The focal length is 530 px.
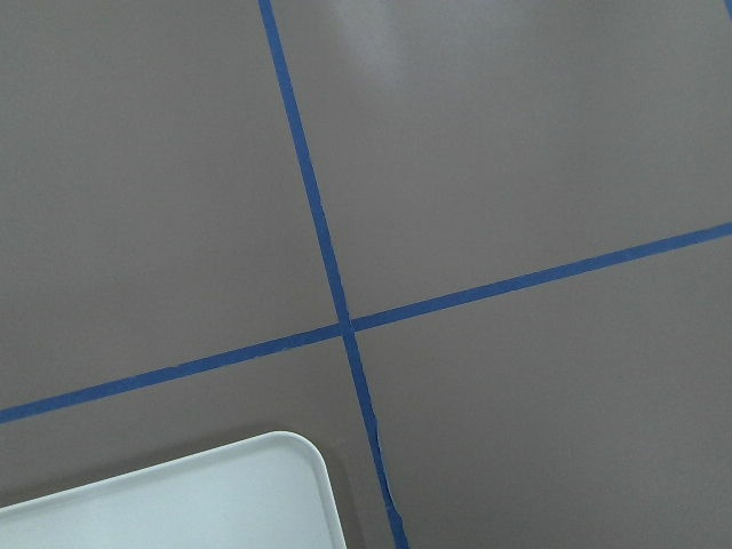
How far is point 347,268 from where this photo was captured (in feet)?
1.373

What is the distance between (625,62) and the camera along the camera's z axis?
0.451 meters

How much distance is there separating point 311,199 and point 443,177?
0.108 meters

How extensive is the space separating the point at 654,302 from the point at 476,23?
27.4 centimetres

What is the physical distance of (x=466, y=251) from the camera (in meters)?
0.423

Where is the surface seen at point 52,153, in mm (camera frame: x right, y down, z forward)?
(-252, -99, 425)

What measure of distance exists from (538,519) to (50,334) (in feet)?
1.288

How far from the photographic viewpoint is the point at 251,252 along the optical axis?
41.8 centimetres

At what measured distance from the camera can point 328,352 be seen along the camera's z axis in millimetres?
408

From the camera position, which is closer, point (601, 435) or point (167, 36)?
point (601, 435)

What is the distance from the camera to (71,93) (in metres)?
0.433

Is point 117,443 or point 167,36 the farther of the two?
point 167,36

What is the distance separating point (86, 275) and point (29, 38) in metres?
0.209

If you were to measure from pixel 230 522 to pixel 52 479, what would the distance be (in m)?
0.135

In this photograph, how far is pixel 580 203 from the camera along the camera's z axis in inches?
17.00

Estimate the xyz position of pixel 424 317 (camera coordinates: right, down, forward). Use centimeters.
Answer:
(4.5, 3.1, 41.5)

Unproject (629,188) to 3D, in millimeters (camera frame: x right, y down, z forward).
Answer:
(215, -73, 435)

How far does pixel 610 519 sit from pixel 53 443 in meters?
0.418

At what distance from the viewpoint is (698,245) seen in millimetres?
429

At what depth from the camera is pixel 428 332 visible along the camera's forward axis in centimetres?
41.3
